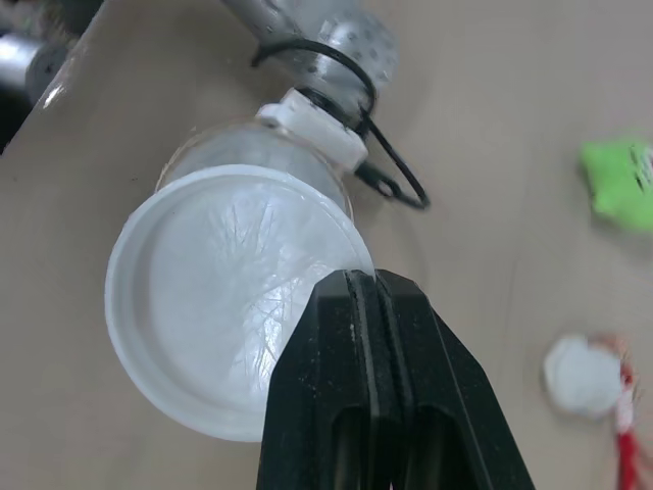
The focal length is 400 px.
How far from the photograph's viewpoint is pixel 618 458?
341 mm

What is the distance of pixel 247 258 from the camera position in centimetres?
10.9

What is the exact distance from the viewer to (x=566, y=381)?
320 millimetres

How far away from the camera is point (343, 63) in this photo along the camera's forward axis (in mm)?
245

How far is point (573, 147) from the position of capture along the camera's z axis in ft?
1.33

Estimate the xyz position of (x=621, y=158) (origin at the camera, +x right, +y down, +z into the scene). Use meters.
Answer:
(0.277, -0.081, 0.373)

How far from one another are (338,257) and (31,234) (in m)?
0.22

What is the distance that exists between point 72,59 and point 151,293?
0.807 feet

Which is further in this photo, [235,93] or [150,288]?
[235,93]

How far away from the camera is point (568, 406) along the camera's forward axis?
0.34 metres

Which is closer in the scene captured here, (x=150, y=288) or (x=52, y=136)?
(x=150, y=288)

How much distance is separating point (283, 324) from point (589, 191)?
0.41 m

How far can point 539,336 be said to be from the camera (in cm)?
34.1

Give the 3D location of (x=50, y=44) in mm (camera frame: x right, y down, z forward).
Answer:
(-182, -132, 263)

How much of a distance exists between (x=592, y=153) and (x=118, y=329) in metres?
0.44

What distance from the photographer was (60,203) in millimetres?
243

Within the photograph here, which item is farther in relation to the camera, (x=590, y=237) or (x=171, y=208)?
(x=590, y=237)

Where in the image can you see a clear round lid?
(215, 307)
